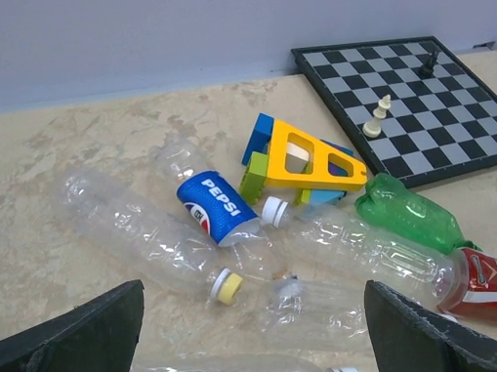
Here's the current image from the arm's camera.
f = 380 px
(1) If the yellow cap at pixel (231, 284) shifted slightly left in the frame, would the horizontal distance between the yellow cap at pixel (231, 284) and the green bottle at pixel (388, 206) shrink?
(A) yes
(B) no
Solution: (B)
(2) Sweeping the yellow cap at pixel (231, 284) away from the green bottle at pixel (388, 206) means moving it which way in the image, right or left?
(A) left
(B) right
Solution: (A)
